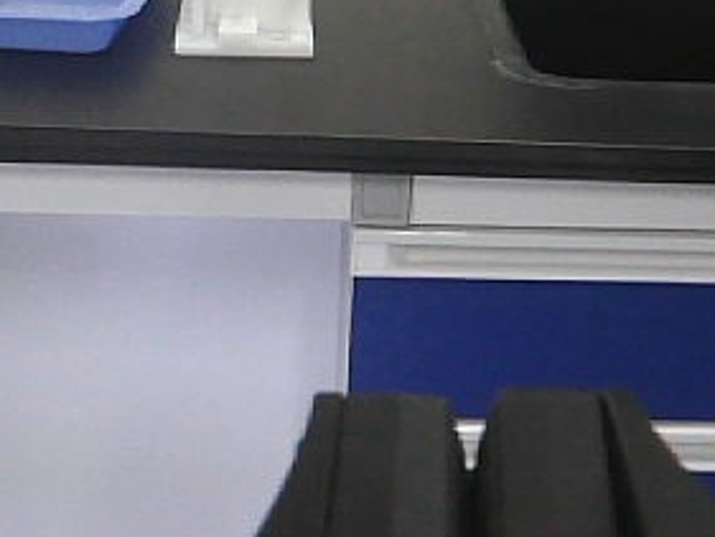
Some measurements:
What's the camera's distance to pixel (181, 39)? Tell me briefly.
Approximately 91.3 centimetres.

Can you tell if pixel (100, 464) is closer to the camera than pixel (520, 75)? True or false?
False.

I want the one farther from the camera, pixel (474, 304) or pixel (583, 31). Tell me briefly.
Pixel (583, 31), I'd say.

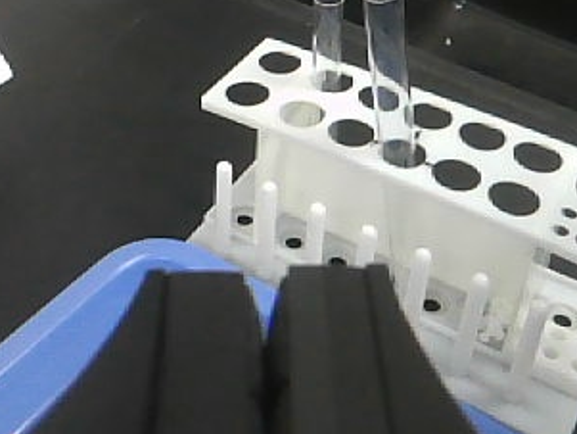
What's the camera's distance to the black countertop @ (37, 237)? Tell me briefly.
Approximately 54.2 centimetres.

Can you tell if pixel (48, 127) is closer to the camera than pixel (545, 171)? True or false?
False.

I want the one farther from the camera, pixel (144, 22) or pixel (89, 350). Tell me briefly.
Pixel (144, 22), I'd say.

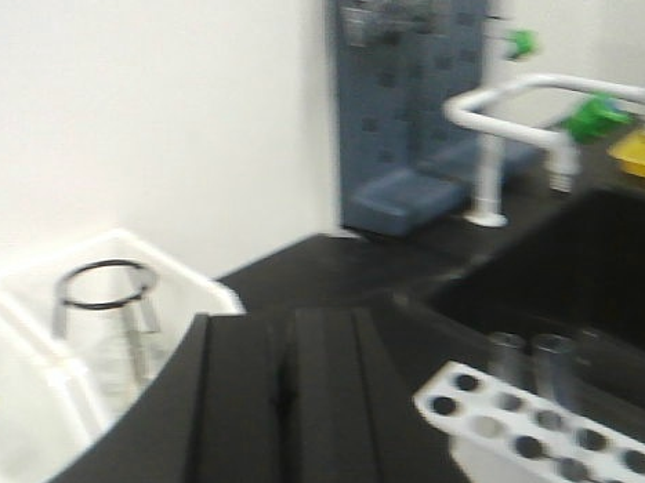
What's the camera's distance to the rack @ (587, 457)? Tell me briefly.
Approximately 46.1 centimetres.

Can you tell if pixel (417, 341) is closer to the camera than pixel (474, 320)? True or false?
True.

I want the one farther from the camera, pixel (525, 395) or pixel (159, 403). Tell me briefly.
Pixel (525, 395), I'd say.

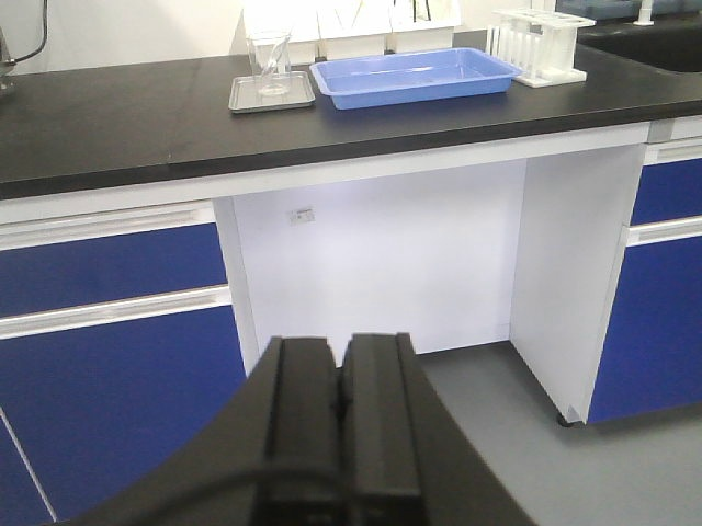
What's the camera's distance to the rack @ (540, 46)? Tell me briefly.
Approximately 91.5 centimetres.

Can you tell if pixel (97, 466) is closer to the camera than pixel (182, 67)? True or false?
True.

